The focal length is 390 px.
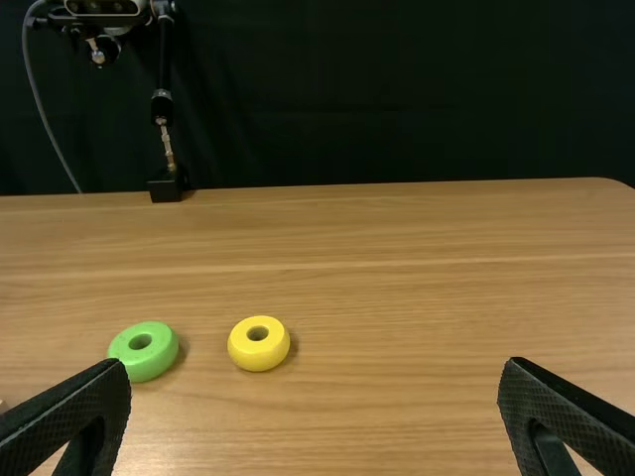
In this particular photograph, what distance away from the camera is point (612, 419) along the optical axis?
0.062 meters

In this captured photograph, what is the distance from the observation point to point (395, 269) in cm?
41.3

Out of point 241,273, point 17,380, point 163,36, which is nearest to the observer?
point 17,380

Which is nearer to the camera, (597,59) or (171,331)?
(171,331)

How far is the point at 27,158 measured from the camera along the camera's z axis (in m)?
0.716

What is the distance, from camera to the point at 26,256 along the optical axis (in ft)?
1.526

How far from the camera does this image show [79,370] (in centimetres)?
30.7

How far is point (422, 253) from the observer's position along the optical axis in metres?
0.439

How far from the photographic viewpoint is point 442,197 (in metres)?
0.569

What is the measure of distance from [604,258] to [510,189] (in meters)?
0.194

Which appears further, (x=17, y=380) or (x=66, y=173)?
(x=66, y=173)

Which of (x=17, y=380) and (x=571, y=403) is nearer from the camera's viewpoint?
(x=571, y=403)

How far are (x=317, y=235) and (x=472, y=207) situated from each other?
22.7 cm

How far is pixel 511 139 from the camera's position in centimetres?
69.5

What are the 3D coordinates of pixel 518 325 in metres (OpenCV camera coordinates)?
(0.180, 0.075, 0.332)

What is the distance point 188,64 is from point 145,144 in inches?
6.43

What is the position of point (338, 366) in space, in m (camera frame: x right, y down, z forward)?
(0.022, 0.099, 0.302)

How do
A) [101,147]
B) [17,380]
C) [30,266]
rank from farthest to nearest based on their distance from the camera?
[101,147]
[30,266]
[17,380]

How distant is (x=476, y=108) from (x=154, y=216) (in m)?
0.562

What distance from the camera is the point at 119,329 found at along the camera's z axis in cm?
34.7

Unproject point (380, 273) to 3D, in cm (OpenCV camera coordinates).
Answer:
(7.3, 3.5, 40.8)

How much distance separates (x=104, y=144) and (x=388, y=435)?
27.30 inches

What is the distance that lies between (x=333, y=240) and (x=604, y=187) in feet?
1.444
